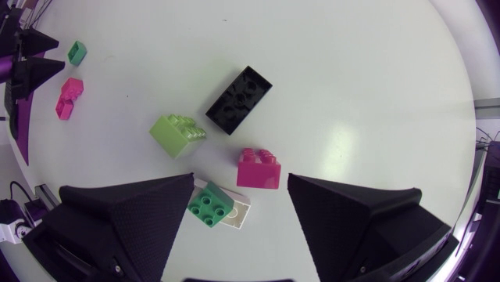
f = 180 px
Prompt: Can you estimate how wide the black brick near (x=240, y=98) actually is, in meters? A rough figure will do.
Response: Around 0.03 m

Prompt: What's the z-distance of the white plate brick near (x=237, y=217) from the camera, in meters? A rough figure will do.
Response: Around 0.17 m

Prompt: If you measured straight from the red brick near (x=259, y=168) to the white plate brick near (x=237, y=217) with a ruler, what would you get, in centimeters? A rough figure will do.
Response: Around 8 cm

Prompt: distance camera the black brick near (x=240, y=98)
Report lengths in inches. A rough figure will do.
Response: Around 7 in

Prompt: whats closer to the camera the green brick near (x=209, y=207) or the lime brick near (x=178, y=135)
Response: The lime brick

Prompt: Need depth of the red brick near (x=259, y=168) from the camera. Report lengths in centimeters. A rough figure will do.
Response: Around 12 cm

